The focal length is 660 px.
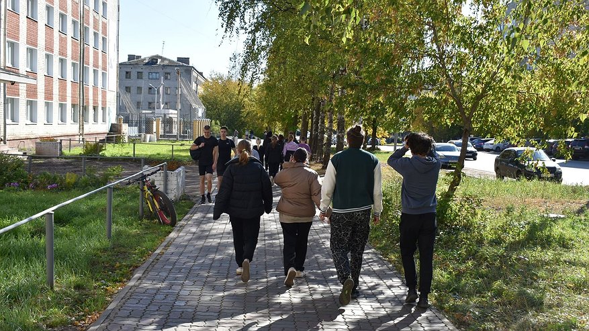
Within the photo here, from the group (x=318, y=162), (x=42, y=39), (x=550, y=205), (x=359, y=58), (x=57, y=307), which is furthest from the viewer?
(x=42, y=39)

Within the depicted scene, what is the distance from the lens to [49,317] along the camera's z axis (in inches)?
228

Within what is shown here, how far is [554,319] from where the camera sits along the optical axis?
6.23 m

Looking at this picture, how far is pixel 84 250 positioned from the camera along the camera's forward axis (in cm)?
868

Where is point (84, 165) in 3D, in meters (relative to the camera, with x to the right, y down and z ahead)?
(-6.30, 0.00, 19.84)

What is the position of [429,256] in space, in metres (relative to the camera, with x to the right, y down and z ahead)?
(1.37, 0.93, 6.69)

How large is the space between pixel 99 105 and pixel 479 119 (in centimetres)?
4387

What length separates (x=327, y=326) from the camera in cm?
585

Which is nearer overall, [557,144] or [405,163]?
[405,163]

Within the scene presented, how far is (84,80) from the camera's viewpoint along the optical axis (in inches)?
1906

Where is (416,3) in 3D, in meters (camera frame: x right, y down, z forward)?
(2.15, -2.84, 11.60)

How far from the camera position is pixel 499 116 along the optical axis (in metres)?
12.0

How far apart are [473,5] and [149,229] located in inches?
277

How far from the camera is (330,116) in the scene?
2845cm

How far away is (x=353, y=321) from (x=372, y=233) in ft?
18.9

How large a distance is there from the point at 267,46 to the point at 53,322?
19751 millimetres

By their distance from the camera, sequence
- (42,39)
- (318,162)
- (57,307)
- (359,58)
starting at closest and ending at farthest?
(57,307), (359,58), (318,162), (42,39)

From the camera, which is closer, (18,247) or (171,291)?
(171,291)

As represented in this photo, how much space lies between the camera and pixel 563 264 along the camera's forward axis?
28.8 feet

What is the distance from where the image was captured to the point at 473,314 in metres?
6.43

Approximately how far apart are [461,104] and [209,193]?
6.55 meters

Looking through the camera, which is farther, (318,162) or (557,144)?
(318,162)

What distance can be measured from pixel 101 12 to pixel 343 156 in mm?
49519
